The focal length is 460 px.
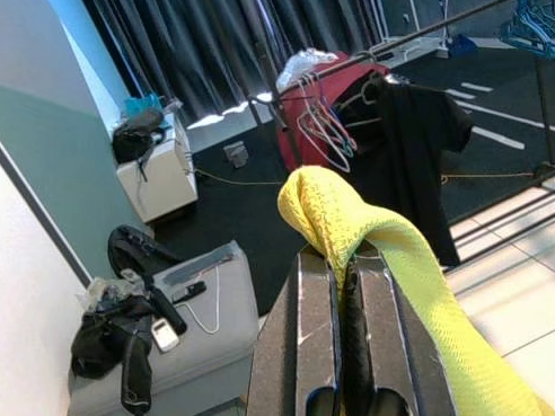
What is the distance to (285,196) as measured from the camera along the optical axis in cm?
10.6

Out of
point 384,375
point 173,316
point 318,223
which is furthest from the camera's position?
point 173,316

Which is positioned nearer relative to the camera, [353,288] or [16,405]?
[353,288]

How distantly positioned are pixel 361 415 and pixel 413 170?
3.330 ft

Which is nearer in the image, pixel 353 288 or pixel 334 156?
pixel 353 288

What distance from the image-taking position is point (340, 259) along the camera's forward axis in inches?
3.53

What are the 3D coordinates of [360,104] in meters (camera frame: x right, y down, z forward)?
(0.201, -0.252, 1.100)

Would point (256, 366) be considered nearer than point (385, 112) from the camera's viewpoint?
Yes

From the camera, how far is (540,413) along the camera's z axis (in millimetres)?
113

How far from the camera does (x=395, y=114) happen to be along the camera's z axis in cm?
101.9

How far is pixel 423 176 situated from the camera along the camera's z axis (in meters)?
1.030

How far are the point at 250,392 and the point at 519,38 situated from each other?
1307mm

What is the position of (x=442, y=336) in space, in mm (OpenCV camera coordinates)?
(40, 31, 109)

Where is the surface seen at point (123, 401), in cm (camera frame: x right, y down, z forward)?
(-34.3, 43.3, 105.0)

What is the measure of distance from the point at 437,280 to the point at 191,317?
126.8 cm

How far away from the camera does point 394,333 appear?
0.073 metres

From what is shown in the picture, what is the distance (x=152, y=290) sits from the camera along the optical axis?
4.454 ft

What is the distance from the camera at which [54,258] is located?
139.6 cm

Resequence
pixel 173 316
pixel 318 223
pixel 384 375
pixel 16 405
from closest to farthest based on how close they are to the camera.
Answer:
pixel 384 375 → pixel 318 223 → pixel 16 405 → pixel 173 316

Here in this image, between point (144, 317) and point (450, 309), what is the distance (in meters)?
1.277

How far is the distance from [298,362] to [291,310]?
11 millimetres

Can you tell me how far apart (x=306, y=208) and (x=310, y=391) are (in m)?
0.043

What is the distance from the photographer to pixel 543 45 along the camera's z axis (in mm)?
1075
